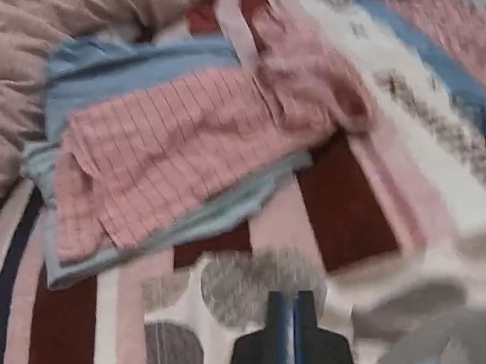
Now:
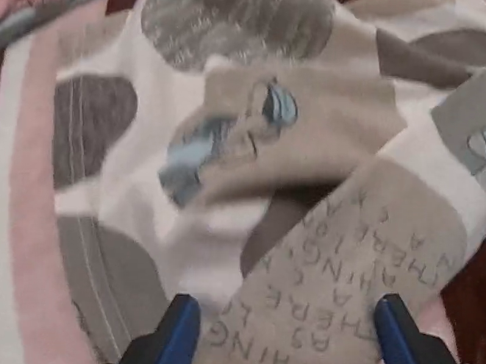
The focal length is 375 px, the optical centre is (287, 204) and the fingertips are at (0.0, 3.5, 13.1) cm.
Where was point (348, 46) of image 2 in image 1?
[333, 322]
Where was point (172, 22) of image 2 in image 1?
[222, 289]
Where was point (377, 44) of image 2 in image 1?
[352, 318]
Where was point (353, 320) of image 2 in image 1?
out of view
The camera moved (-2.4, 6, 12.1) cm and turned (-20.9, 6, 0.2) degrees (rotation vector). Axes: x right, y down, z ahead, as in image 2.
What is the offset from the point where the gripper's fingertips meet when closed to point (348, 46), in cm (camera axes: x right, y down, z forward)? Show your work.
In image 1: (333, 322)
Lens distortion: too large to triangulate
Depth ≈ 16.3 cm
Right of the camera ≈ 2.9 cm
Down from the camera ≈ -7.4 cm
From the fingertips = (right, down, depth) − fingertips = (2.9, -7.4, 16.3) − (0.0, 3.5, 13.1) = (2.9, -10.9, 3.2) cm
Between the fingers? no
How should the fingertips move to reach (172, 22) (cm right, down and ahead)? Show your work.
In image 1: (222, 289)
Lens distortion: too large to triangulate
Depth ≈ 18.1 cm
Right of the camera ≈ -6.3 cm
Down from the camera ≈ -10.0 cm
From the fingertips = (right, down, depth) − fingertips = (-6.3, -10.0, 18.1) − (0.0, 3.5, 13.1) = (-6.3, -13.5, 5.0) cm
Between the fingers? no
